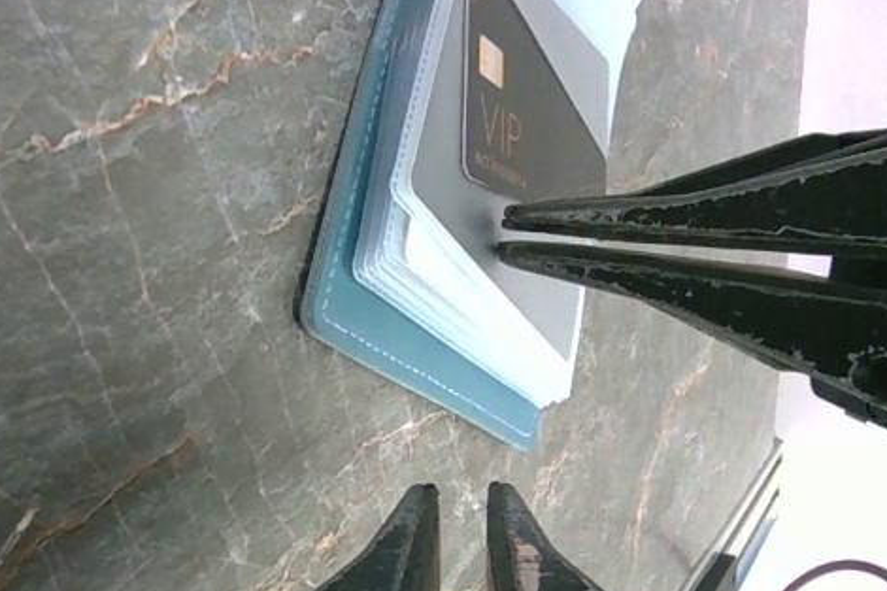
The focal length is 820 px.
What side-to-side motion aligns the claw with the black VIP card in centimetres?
1.7 cm right
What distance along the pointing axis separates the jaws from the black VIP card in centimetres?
Around 9.1 cm
